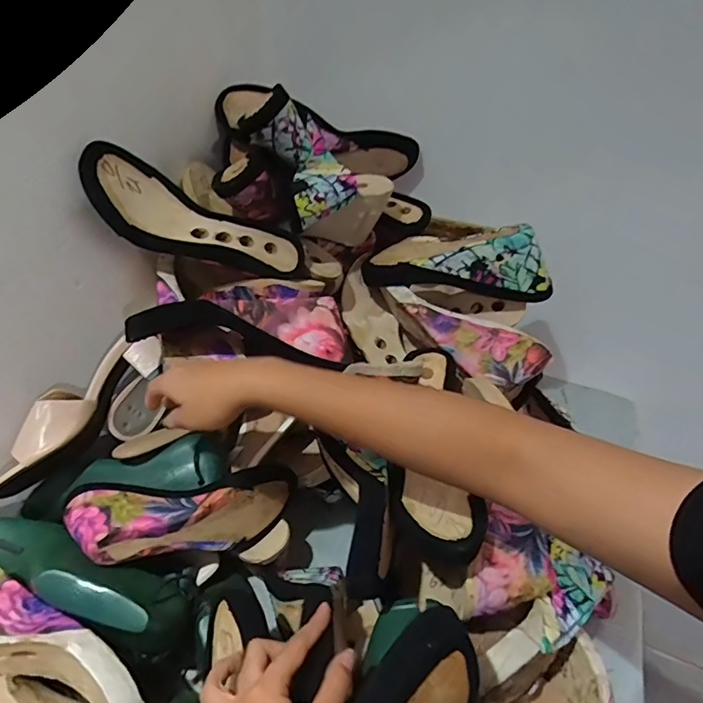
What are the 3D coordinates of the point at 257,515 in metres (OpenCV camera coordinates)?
(-0.103, 0.180, 0.529)

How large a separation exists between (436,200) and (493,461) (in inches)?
21.45

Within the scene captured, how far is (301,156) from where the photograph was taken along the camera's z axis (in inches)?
22.13

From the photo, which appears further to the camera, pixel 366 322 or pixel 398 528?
pixel 366 322

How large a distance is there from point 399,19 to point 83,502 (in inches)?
24.57

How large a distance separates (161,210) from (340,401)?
343 millimetres

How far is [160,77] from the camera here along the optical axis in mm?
755

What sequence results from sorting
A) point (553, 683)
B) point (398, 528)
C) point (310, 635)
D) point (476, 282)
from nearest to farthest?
point (310, 635)
point (398, 528)
point (553, 683)
point (476, 282)

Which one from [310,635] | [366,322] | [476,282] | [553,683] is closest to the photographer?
[310,635]

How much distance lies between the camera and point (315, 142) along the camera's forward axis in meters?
0.62

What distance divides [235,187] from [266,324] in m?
0.15

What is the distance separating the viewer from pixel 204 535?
0.49m

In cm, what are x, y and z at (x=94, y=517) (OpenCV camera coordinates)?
(-24.3, 15.7, 45.7)

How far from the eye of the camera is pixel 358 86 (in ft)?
2.33

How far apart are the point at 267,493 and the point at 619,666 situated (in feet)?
1.39

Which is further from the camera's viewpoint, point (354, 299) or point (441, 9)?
point (354, 299)

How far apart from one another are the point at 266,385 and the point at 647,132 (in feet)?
0.99

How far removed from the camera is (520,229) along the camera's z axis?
0.57 metres

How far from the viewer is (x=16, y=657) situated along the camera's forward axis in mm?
402

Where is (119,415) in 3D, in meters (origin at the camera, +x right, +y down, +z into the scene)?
(-0.284, 0.078, 0.592)

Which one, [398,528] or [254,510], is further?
[254,510]

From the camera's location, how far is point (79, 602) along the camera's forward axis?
41.0 cm

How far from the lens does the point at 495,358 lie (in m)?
0.56
